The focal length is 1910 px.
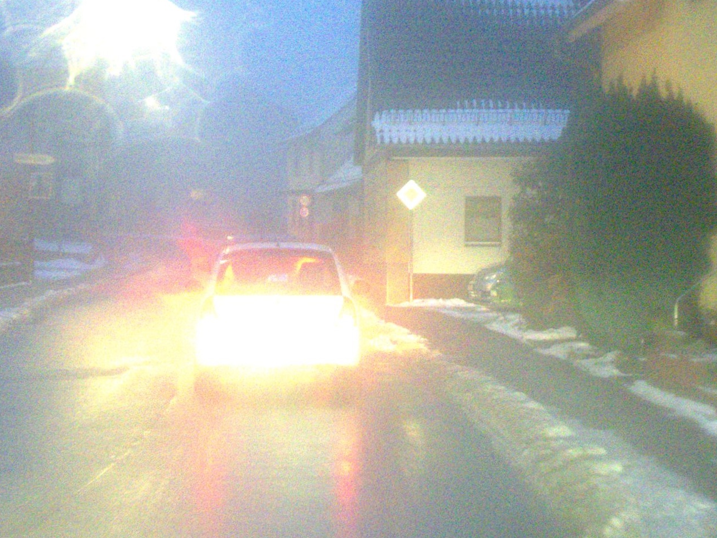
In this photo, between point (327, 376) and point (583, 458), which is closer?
point (583, 458)

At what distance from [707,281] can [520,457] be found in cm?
719

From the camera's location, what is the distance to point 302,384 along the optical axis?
17.1 meters

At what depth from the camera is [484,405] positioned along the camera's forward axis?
16.5 meters

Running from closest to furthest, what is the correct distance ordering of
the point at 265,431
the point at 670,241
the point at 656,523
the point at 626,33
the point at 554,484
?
the point at 656,523 → the point at 554,484 → the point at 265,431 → the point at 670,241 → the point at 626,33

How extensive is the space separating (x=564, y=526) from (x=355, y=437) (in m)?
6.88

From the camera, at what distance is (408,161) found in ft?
123

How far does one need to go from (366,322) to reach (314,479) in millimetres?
1471

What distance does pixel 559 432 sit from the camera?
13.3m

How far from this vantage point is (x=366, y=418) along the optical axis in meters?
17.1

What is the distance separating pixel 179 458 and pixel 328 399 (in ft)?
13.4

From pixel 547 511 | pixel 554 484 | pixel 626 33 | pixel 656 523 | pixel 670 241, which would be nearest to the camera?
pixel 656 523

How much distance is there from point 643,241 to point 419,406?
717 inches

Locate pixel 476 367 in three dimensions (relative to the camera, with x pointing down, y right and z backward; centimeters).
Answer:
(100, 121, -1959)

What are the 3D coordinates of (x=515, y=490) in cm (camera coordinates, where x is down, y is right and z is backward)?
(132, 94, -1146)

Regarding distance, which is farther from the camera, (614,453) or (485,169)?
(485,169)

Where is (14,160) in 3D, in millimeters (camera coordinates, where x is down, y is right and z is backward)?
(-3002, -9551, -52986)

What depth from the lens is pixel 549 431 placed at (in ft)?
44.2

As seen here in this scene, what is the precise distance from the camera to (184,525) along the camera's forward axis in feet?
32.7

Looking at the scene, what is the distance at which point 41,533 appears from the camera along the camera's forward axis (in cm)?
980

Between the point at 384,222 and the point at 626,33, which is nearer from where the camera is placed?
the point at 626,33

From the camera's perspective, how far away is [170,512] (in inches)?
413

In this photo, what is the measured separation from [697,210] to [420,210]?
17.9 metres
